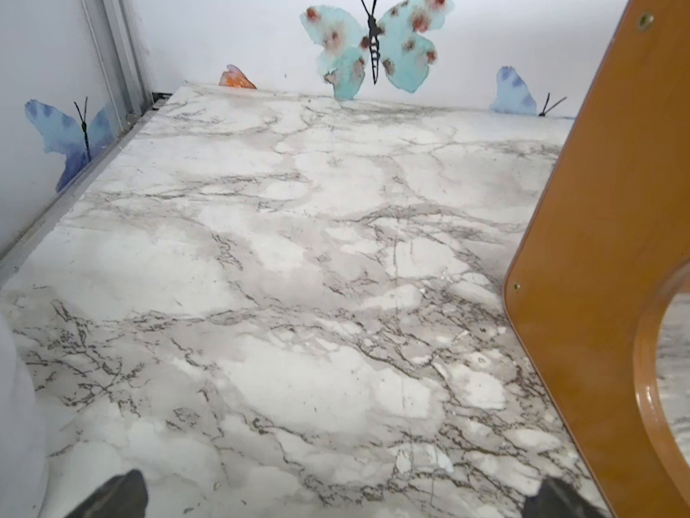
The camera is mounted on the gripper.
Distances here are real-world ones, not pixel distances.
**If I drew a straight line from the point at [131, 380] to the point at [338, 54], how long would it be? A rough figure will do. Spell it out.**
Three hundred fifty-nine millimetres

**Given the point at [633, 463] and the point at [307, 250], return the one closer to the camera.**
The point at [633, 463]

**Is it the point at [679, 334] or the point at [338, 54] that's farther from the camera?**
The point at [338, 54]

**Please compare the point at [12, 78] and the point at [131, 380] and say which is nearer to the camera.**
The point at [131, 380]

